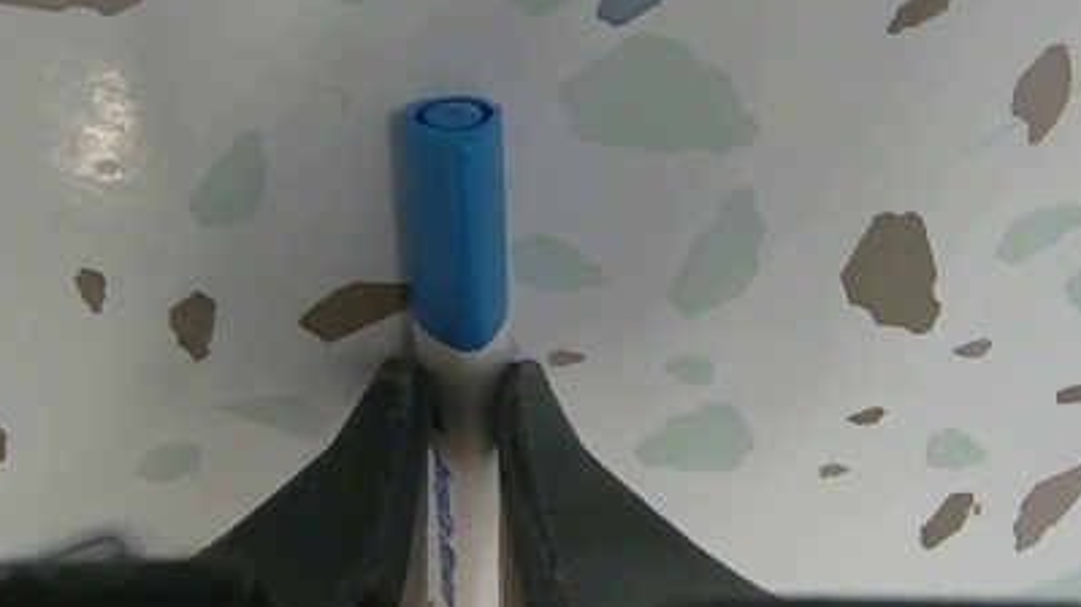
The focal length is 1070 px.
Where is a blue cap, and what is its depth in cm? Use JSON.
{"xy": [459, 247], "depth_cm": 13.3}
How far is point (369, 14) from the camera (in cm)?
12.2
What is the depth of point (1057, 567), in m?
0.205
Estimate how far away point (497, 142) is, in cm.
12.9
